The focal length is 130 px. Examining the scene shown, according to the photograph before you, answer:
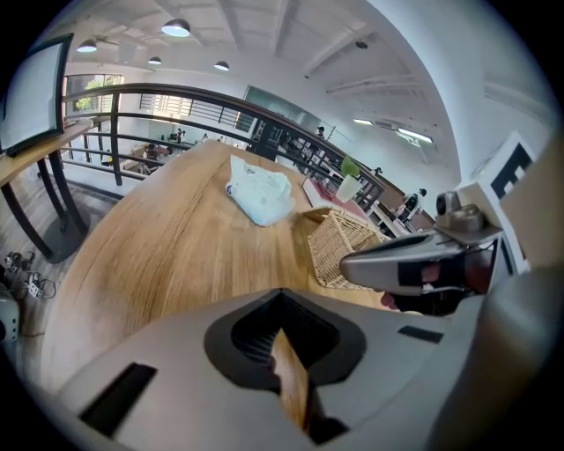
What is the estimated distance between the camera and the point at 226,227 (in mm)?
223

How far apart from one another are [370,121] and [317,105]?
6.923 feet

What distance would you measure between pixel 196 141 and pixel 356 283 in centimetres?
538.2

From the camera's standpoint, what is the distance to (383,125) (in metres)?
3.12

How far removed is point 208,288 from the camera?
143 millimetres

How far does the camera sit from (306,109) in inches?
166.24

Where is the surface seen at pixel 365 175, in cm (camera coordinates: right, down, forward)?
(74.4, -44.2, 103.2)

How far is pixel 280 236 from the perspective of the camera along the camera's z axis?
0.890ft

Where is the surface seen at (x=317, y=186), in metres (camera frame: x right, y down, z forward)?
(0.136, -0.147, 0.481)

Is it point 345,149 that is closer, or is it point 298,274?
point 298,274

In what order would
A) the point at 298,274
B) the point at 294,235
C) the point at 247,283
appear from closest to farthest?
1. the point at 247,283
2. the point at 298,274
3. the point at 294,235

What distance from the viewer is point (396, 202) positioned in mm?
3579

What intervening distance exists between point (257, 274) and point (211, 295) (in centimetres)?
7.2

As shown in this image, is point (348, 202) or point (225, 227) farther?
point (348, 202)

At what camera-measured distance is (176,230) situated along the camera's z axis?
0.17 metres

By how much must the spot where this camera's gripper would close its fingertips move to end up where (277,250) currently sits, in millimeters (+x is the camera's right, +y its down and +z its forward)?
(-16, -7, 130)

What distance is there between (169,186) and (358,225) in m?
0.43

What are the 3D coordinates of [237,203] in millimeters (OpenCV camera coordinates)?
(-97, -47, 284)

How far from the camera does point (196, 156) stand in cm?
35.9

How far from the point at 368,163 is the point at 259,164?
18.969 feet

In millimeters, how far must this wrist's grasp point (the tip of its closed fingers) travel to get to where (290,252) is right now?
142

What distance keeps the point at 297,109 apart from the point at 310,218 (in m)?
6.01

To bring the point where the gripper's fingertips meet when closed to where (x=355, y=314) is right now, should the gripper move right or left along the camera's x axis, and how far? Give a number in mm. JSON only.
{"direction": "right", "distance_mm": 34}

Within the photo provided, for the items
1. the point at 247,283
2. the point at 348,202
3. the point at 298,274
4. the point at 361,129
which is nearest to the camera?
the point at 247,283

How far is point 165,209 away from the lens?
0.18 metres

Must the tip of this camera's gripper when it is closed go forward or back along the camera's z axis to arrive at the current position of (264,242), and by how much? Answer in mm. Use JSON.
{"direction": "forward", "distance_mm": 130}

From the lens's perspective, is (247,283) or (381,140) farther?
(381,140)
